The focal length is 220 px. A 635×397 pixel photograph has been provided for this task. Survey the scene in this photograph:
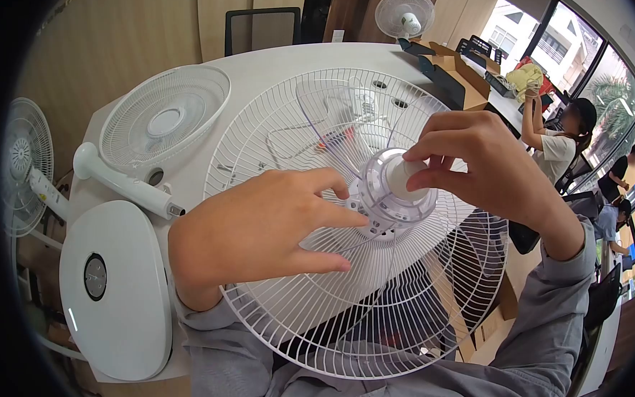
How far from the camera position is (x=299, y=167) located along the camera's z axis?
299mm

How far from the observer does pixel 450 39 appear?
71.52 inches

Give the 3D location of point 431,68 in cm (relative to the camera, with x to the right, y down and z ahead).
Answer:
(41.9, -48.3, 63.8)

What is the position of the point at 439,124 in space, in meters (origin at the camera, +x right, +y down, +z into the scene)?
(0.101, -0.062, 0.157)

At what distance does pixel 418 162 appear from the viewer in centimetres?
19.8

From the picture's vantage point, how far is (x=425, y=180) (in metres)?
0.179

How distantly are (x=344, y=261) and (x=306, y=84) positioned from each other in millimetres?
335

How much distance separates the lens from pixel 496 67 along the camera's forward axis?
3.298ft

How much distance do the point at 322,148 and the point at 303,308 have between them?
23.1cm

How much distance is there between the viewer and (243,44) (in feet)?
4.167

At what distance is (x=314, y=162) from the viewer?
0.982 feet

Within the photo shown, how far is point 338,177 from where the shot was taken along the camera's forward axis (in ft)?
0.624

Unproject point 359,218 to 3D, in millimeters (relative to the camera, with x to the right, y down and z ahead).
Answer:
(39, 19, 201)

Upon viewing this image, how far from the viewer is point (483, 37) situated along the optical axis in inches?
224.95
